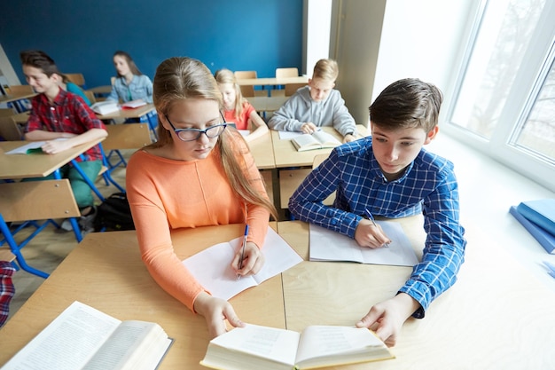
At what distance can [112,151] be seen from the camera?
3422mm

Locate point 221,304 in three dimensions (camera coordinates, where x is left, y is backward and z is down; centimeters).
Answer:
(13, -59, 28)

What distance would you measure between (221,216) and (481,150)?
5.13 feet

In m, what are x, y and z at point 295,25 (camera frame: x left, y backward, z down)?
(-0.33, -4.66, -2.91)

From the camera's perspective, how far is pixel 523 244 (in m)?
0.91

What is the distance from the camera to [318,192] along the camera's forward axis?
1.00 metres

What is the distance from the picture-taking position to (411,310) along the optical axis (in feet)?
1.93

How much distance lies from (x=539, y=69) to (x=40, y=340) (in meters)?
1.96

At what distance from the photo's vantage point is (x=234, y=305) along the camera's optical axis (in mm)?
640

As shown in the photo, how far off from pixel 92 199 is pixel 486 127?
283cm

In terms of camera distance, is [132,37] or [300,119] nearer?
[300,119]

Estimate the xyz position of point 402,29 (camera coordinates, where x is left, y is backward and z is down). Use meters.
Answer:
(-0.81, -1.64, -1.00)

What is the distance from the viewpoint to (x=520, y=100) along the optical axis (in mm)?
1220

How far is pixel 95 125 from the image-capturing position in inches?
76.2

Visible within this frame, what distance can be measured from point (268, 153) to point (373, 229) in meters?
1.03

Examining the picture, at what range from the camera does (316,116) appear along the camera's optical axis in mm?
2205

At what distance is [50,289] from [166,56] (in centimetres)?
533

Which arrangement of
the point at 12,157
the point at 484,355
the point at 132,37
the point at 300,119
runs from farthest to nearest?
1. the point at 132,37
2. the point at 300,119
3. the point at 12,157
4. the point at 484,355

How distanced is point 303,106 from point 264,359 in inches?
80.2

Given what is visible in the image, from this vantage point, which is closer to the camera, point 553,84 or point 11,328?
point 11,328

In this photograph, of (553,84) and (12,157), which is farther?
(12,157)

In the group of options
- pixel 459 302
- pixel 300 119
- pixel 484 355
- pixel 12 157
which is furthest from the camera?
pixel 300 119

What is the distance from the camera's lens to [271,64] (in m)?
4.98
